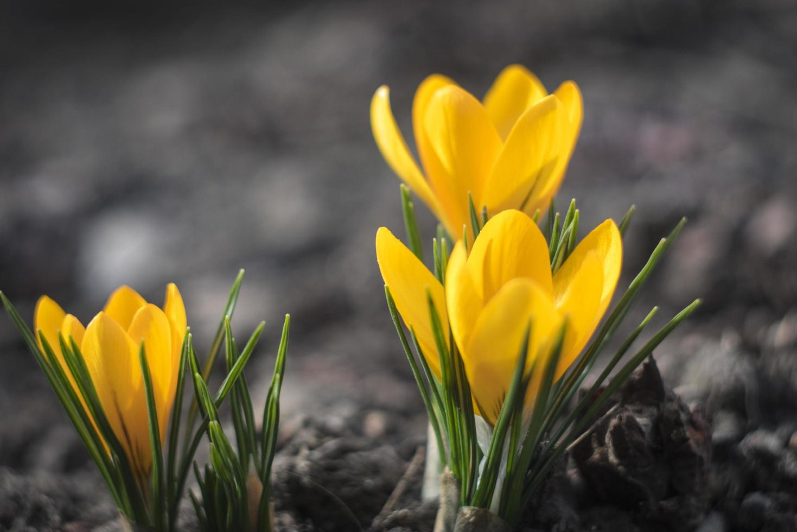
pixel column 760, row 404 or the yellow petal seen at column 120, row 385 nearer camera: the yellow petal seen at column 120, row 385
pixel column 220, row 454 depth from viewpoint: 20.0 cm
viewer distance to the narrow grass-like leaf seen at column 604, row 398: 20.0 cm
